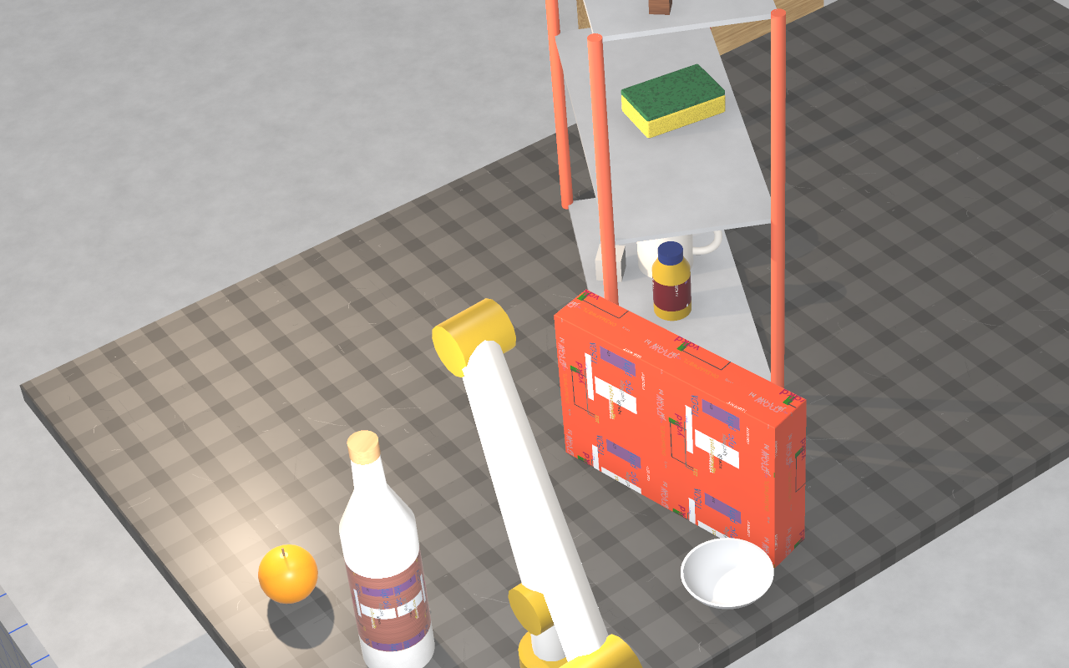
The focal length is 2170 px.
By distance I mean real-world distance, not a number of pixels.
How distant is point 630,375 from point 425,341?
408mm

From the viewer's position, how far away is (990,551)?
352.9cm

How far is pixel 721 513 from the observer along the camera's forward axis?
2.313 meters

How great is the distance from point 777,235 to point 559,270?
43.7 cm

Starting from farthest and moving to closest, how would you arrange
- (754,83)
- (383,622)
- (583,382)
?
(754,83), (583,382), (383,622)

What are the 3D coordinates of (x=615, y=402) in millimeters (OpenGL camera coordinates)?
(87, -73, -2336)

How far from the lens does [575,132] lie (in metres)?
2.924

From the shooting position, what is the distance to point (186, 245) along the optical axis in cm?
429.4

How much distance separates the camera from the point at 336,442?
249.9 centimetres

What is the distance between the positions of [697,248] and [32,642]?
98.0 centimetres

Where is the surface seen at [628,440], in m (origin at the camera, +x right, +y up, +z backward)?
(0.102, -0.116, -2.359)

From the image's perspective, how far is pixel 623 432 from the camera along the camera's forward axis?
2357mm

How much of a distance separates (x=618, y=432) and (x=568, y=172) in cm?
50.8

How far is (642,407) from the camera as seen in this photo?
230.6cm

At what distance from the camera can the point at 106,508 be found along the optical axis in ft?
12.311

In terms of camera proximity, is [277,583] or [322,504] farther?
[322,504]

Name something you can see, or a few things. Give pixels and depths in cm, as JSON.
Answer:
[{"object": "box", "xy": [682, 425], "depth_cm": 227.4}, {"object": "bottle", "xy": [671, 282], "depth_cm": 256.9}]

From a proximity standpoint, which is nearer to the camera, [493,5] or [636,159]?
[636,159]
